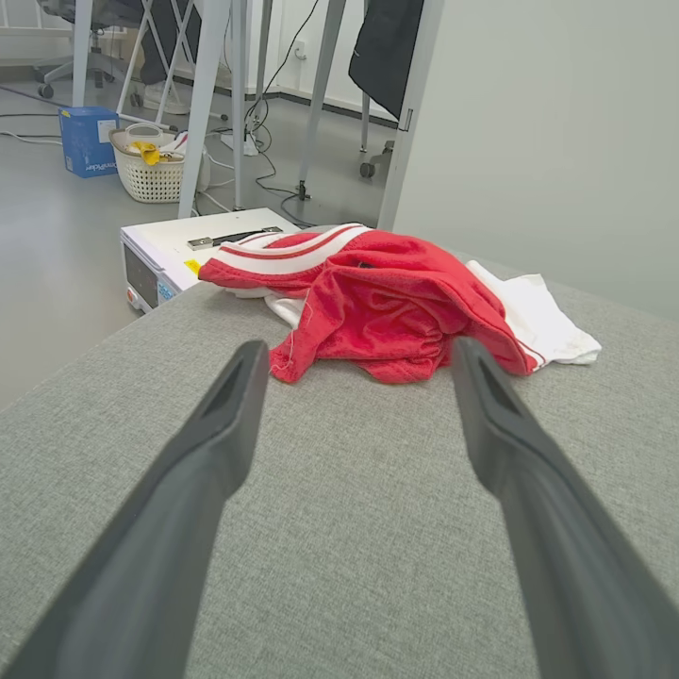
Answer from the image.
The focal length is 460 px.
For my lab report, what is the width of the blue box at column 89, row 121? 12.6 centimeters
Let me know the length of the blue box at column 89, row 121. 18.9 centimeters
